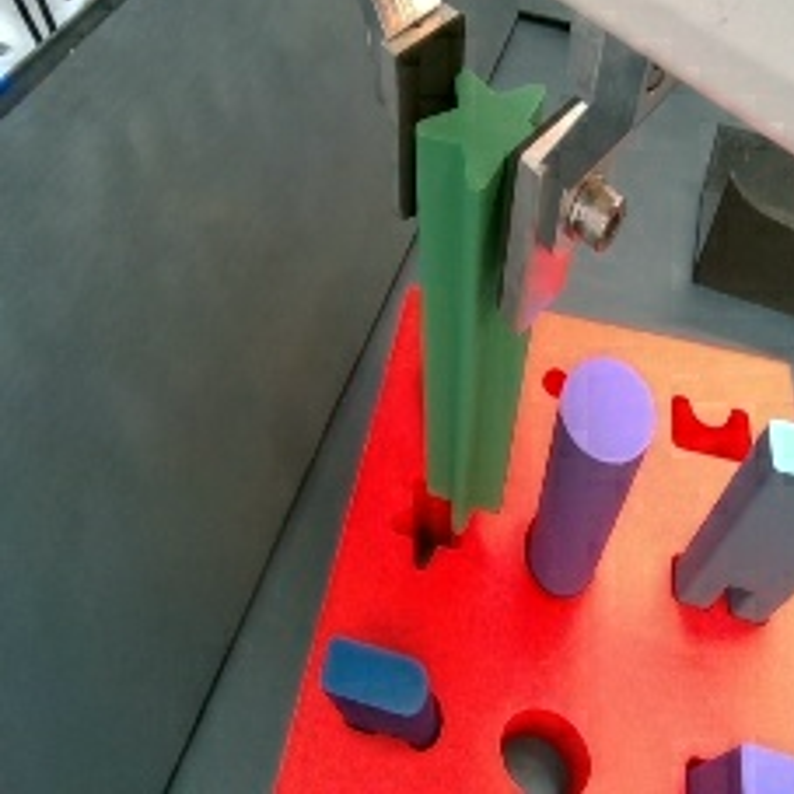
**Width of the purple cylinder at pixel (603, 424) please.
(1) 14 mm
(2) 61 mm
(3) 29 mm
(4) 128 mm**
3

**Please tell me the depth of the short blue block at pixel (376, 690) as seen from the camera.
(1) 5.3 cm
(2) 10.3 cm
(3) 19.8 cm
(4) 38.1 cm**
3

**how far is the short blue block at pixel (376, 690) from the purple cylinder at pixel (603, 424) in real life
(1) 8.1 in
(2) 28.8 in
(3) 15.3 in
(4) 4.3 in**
4

